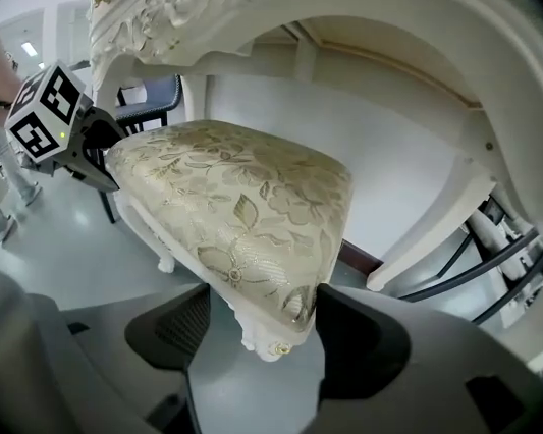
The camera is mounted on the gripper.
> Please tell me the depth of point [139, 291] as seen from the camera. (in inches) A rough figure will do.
Estimated at 15 inches.
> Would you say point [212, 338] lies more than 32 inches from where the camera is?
no
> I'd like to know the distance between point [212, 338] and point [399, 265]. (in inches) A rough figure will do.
Somewhere around 24 inches.
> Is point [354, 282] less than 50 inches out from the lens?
yes
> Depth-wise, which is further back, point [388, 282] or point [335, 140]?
My answer is point [388, 282].
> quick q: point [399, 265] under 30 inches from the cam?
yes
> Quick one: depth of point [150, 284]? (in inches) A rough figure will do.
It's about 16 inches away.
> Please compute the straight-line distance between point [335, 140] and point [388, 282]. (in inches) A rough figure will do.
Roughly 24 inches.
